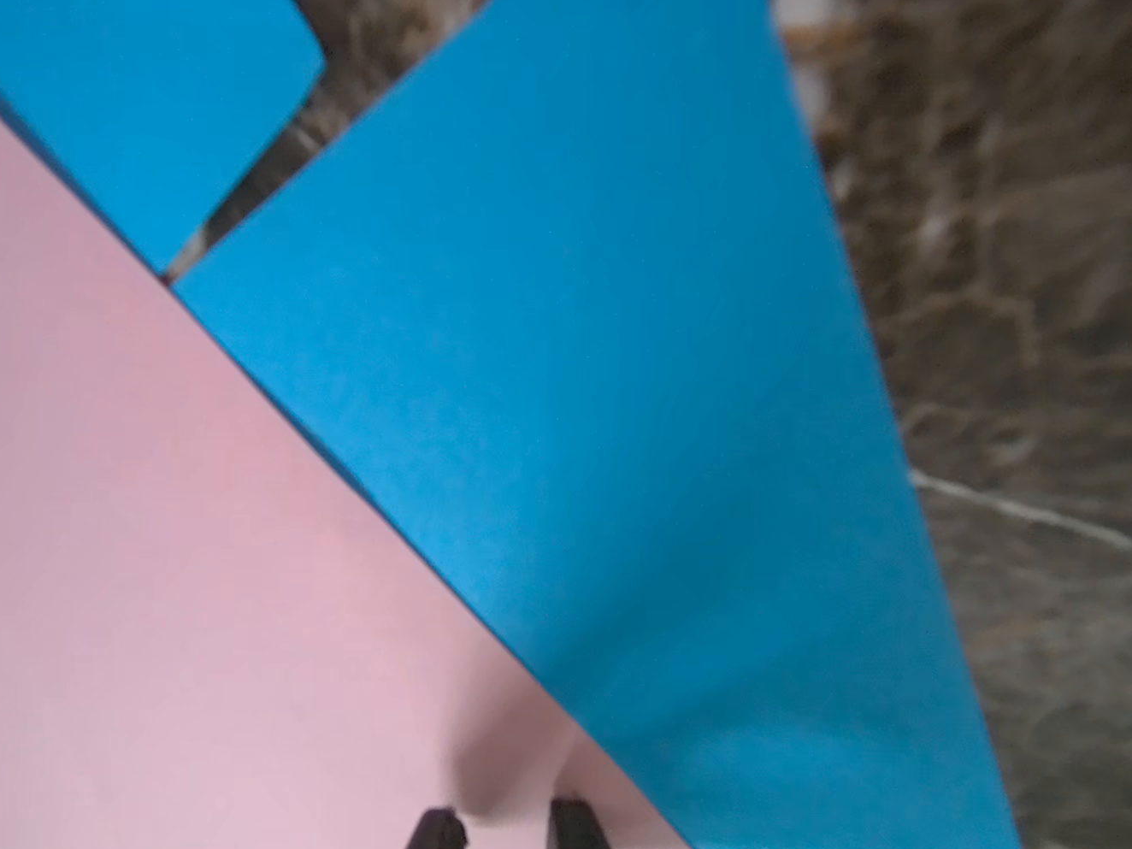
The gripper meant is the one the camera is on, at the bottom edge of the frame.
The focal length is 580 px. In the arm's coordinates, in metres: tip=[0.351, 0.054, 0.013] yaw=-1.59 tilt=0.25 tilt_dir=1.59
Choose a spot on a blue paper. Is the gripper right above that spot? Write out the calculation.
Blue paper: at (151, 92)
Going straight down, the gripper lands at: (509, 822)
Gap right in the image ≈ -0.039 m
Gap up in the image ≈ 0.096 m
Image right, in the arm's axes = (cos(yaw), sin(yaw)) = (cos(-1.59), sin(-1.59)) = (-0.019, -1.000)
Image up, in the arm's axes = (-sin(yaw), cos(yaw)) = (1.000, -0.019)
Move = gap right × image right + gap up × image up = -0.039 × (-0.019, -1.000) + 0.096 × (1.000, -0.019) = (0.097, 0.037) m
Goal = tip + move = (0.351, 0.054) + (0.097, 0.037) = (0.448, 0.091) m
Length of the move = √(0.097² + 0.037²) = 0.104 m
Lined up (within 0.02 m)? 0.104 ≥ 0.02, so no
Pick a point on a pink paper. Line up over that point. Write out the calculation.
Pink paper: at (117, 630)
Going straight down, the gripper lands at: (509, 822)
Gap right in the image ≈ -0.069 m
Gap up in the image ≈ 0.026 m
Image right, in the arm's axes = (cos(yaw), sin(yaw)) = (cos(-1.59), sin(-1.59)) = (-0.019, -1.000)
Image up, in the arm's axes = (-sin(yaw), cos(yaw)) = (1.000, -0.019)
Move = gap right × image right + gap up × image up = -0.069 × (-0.019, -1.000) + 0.026 × (1.000, -0.019) = (0.027, 0.069) m
Goal = tip + move = (0.351, 0.054) + (0.027, 0.069) = (0.378, 0.123) m
Length of the move = √(0.027² + 0.069²) = 0.074 m
Lined up before the move (within 0.02 m)? 0.074 ≥ 0.02, so no
